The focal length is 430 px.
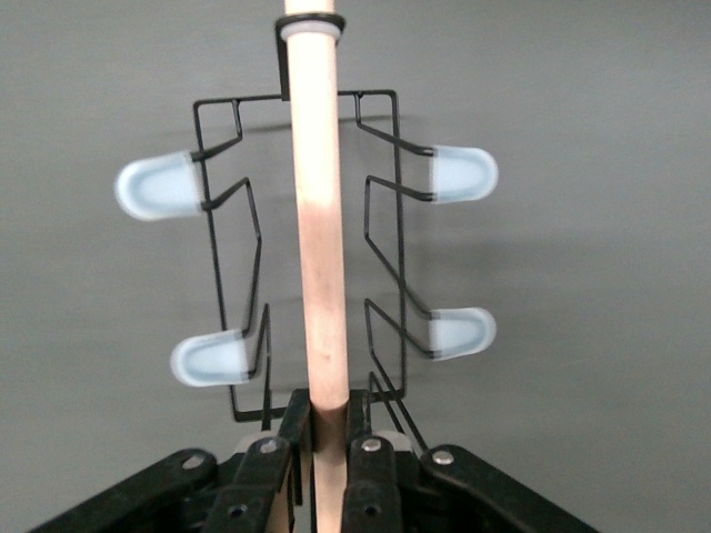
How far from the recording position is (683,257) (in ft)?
1.248

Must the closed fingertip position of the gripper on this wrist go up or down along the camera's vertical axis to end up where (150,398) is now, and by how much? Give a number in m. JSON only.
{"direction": "down", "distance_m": 0.052}

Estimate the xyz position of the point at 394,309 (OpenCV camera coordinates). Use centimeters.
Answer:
(3.1, 3.3, 37.7)

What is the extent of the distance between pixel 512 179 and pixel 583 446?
10.93 inches

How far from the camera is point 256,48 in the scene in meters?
0.320

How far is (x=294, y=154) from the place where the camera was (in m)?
0.126

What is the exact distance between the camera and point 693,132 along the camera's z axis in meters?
0.353

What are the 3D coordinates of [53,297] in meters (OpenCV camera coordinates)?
(-0.256, 0.022, 0.359)

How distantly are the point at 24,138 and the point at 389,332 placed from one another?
32.8 centimetres

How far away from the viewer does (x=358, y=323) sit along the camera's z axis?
38.0 centimetres

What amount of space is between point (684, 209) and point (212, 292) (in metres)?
0.413

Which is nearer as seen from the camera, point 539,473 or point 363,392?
point 363,392

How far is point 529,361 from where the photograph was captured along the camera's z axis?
398 millimetres

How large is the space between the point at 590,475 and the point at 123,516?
0.472 meters

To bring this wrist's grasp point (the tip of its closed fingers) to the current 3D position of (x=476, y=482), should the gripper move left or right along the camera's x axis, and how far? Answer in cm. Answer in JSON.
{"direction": "right", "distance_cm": 3.8}

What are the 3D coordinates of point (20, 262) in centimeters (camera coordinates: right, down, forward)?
(-27.7, -0.7, 35.0)

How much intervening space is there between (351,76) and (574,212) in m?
0.217

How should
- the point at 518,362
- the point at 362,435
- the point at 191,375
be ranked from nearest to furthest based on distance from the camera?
the point at 362,435 → the point at 191,375 → the point at 518,362

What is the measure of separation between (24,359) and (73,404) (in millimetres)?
57

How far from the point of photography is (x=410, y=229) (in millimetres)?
361

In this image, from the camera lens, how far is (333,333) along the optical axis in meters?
0.135

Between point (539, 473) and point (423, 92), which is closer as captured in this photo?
point (423, 92)

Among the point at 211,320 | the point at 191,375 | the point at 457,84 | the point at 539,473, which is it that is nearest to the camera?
the point at 191,375

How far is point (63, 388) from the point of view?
37.9cm

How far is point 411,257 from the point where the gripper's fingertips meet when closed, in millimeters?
223

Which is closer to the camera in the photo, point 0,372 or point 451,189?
point 451,189

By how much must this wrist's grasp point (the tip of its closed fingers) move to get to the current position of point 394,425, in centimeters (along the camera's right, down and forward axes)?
(4.3, 7.6, 22.0)
